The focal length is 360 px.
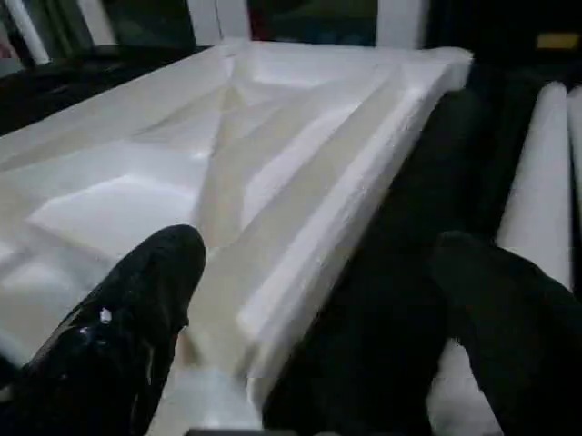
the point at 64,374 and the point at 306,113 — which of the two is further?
the point at 306,113

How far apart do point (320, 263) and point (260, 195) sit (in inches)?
4.77

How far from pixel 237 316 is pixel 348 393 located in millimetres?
76

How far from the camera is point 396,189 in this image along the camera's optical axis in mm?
341

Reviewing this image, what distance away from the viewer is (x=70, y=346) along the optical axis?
0.06 meters

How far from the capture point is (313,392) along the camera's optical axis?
20.1 cm

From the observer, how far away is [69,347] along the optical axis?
0.06 metres

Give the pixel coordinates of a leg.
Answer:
(542,183)

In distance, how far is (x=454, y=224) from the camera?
29.1 cm

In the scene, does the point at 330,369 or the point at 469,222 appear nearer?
the point at 330,369

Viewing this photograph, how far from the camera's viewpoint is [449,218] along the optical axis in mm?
298

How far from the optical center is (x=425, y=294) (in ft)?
0.80

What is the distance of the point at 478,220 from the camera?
29.2 centimetres

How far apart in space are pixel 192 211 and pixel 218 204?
0.02 metres

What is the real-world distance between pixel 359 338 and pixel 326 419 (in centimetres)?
5.5

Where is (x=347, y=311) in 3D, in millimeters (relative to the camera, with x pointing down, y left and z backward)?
(61, -38, -242)

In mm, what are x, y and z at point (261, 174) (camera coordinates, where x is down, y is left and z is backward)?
(-46, 31, -363)

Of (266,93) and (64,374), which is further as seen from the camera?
(266,93)
